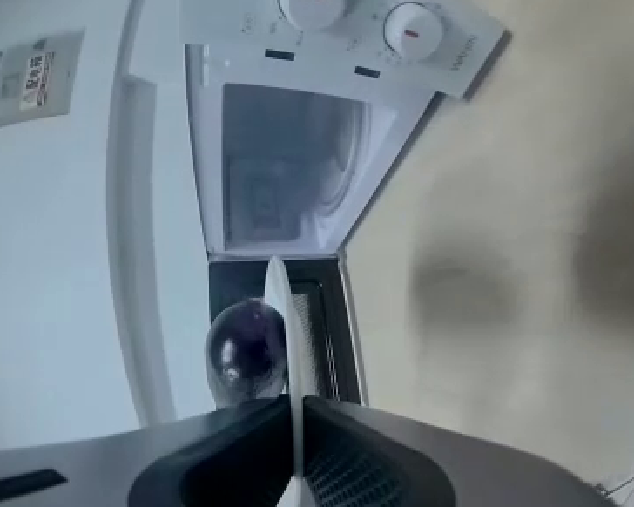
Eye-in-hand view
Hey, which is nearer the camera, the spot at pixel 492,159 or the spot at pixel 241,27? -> spot at pixel 241,27
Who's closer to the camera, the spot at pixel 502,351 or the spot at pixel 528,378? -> spot at pixel 528,378
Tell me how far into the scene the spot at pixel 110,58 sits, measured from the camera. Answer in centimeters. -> 81.6
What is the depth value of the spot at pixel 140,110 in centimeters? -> 100.7
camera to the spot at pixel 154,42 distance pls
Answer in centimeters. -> 92.0
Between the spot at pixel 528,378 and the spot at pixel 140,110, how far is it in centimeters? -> 151.7
